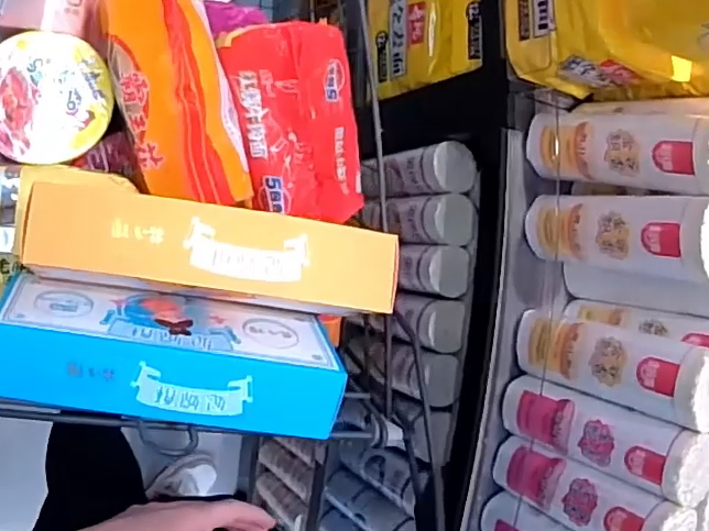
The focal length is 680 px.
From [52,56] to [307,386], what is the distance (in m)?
0.379

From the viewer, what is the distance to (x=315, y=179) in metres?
0.606

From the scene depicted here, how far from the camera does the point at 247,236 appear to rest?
0.485 meters

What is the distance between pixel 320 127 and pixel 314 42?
7.8 centimetres

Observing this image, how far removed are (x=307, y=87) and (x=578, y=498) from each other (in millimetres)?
450

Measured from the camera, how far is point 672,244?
1.738 feet

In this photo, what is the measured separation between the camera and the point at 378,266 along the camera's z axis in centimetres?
51.3

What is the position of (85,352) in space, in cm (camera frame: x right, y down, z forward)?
(-19.4, 6.3, 45.7)

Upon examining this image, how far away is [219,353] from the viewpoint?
48.9 cm

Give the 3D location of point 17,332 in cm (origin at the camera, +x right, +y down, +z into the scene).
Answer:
(-24.0, 4.7, 43.8)

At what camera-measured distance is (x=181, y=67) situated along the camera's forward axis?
1.668 ft

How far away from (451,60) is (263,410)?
1.905 ft

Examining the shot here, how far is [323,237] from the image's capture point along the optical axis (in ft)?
1.648

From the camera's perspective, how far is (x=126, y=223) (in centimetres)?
45.1

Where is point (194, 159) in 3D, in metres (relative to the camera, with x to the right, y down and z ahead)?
(-0.124, -0.085, 0.523)

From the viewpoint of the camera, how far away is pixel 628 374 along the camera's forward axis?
0.575m
